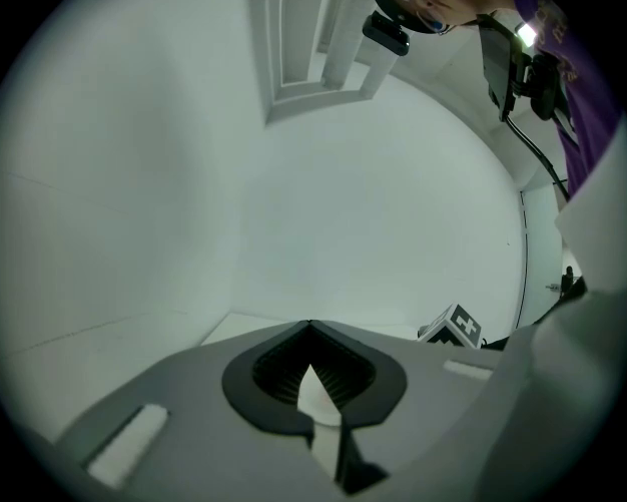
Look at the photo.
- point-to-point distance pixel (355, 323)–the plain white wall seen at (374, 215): 46.7 centimeters
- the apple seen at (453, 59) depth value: not in frame
